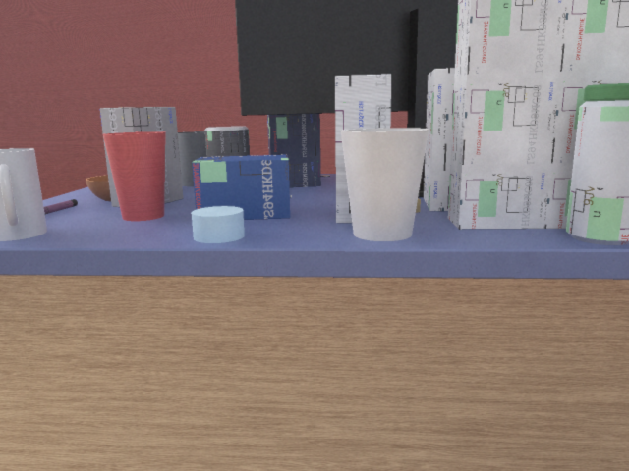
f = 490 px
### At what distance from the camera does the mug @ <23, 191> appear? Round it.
55 cm.

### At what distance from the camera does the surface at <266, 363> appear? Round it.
201 cm.

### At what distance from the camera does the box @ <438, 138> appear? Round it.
63 cm.

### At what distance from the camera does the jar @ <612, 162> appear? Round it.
46 cm.

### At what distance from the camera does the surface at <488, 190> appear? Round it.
54 cm.

